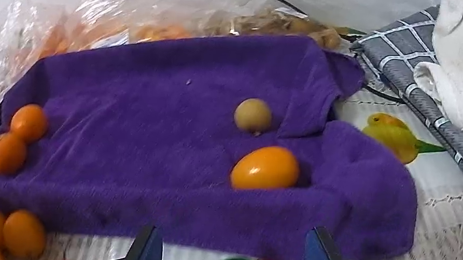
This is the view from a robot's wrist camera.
the small tan round fruit at pixel 253,115 real width:
2.8 cm
farther one between the smooth yellow-orange oval fruit at pixel 267,167 and the small tan round fruit at pixel 253,115:
the small tan round fruit
camera depth of the purple towel at pixel 143,141:
25.4 cm
